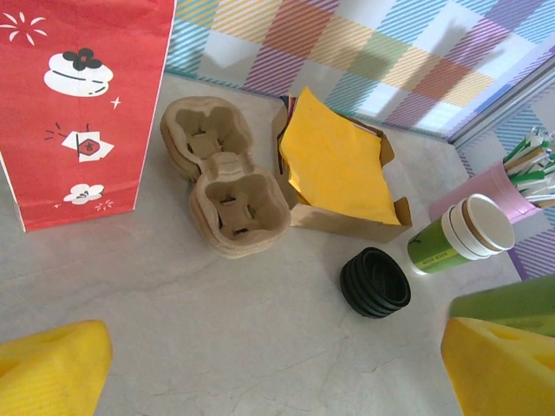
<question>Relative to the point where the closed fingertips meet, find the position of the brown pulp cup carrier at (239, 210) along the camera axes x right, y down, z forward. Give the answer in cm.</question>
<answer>[-4.3, -3.4, 34.3]</answer>
